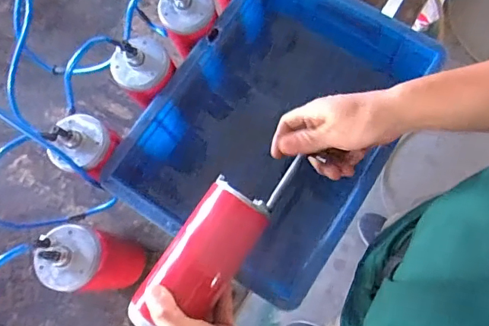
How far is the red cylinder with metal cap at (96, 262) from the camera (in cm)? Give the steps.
Opposite edges: (32, 258), (146, 258)
Real span: about 15.2 cm
Span in the image = 146 - 32 = 114 px
Focal length: about 440 px
Distance from the camera = focal length * real span / span in the image = 440 * 15.2 / 114 = 58.7 cm
